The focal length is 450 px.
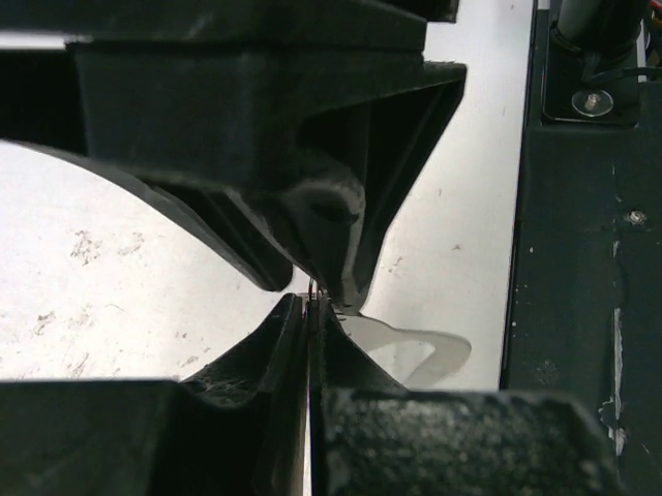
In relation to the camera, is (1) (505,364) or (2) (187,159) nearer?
(2) (187,159)

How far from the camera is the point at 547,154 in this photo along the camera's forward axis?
0.356 metres

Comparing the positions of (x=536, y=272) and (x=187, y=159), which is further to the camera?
(x=536, y=272)

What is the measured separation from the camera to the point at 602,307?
29.5cm

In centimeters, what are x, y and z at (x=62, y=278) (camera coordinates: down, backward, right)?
(2.6, -37.6, -22.9)

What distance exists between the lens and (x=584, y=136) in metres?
0.358

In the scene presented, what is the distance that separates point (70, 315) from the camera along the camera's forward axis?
0.357 metres

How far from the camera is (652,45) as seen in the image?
1.307 ft

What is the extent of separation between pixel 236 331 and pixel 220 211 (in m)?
0.220

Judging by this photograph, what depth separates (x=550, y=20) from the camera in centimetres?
40.8

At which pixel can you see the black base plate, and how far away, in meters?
[632,310], 0.291 meters

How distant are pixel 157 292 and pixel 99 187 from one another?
13.7 cm

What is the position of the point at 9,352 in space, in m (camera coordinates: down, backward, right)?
(0.084, -0.350, -0.258)

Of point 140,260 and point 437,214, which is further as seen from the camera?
point 140,260

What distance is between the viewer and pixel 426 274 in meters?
0.326

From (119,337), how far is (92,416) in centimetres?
34.8

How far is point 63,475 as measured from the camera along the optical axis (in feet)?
0.095
